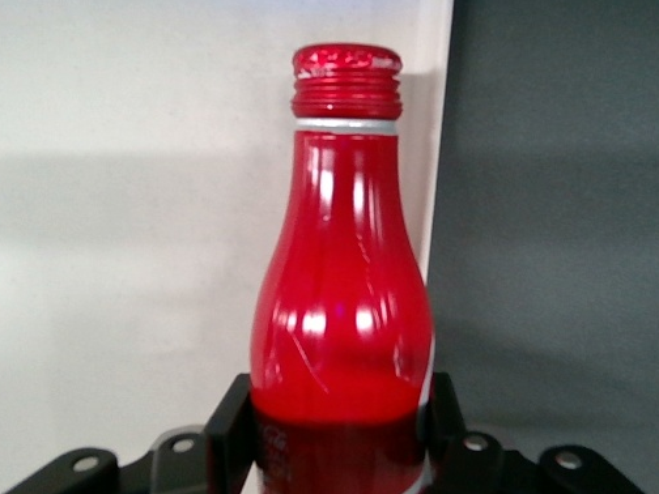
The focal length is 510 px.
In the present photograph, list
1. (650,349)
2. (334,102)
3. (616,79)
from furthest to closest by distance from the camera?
(650,349) > (616,79) > (334,102)

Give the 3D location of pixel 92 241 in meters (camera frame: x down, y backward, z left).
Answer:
(-0.002, -0.191, 0.086)

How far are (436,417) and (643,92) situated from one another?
130mm

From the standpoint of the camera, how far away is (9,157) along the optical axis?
7.33 inches

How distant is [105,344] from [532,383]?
0.16 meters

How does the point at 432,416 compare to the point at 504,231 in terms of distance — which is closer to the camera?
the point at 432,416

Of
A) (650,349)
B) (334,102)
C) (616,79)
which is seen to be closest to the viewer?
(334,102)

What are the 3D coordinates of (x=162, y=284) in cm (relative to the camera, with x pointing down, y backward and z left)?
(1.4, -19.2, 6.1)

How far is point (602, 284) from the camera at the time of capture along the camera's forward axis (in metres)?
0.18

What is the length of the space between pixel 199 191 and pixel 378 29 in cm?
8.4

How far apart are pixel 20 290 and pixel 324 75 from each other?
0.493ft

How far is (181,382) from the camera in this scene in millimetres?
200

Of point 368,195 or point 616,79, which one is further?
point 616,79

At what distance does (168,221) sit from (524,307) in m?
0.13

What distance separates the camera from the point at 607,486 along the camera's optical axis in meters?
0.09

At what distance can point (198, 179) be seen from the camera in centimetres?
18.2

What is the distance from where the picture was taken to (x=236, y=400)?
0.14 metres

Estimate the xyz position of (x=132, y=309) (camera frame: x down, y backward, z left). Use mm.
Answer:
(23, -195, 73)

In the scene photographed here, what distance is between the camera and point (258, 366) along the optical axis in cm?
13.0

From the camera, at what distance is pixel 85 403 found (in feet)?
0.67

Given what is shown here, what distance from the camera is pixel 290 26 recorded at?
16.7 cm

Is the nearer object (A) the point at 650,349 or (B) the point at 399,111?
(B) the point at 399,111
